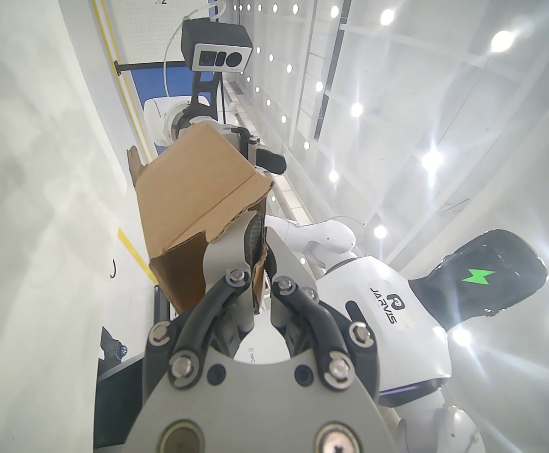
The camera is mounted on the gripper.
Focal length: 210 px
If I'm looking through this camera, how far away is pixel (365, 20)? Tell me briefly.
Roughly 3.68 meters from the viewpoint.

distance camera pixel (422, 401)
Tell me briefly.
It's roughly 0.34 meters from the lens.

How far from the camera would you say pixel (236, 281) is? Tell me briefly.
About 0.09 meters from the camera.

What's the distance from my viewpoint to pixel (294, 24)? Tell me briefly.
I'd say 5.08 meters.

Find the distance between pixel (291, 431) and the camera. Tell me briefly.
The camera is 0.05 meters from pixel (291, 431).

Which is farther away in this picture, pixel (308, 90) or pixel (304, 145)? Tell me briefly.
My answer is pixel (304, 145).

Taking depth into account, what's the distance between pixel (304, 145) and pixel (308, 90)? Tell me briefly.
Around 1.45 meters.

